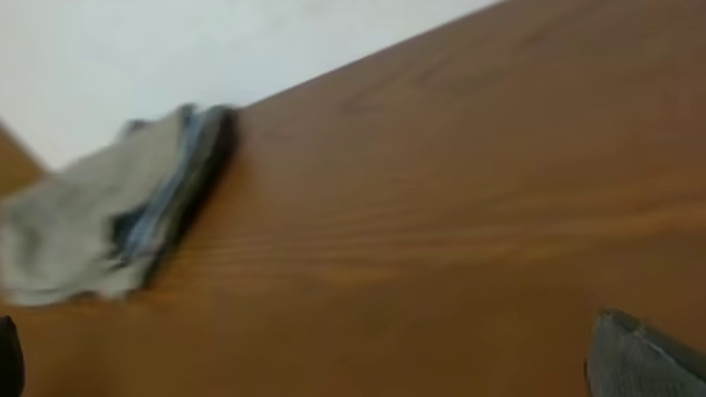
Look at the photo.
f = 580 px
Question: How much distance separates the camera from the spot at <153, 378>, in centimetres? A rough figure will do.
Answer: 43 cm.

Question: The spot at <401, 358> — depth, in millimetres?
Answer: 322 mm.

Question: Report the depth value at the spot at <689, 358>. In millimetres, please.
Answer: 80 mm.

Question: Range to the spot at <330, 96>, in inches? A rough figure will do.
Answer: 25 in.

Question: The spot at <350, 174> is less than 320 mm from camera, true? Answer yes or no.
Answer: No.

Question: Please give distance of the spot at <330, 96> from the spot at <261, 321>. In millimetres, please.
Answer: 305 mm.

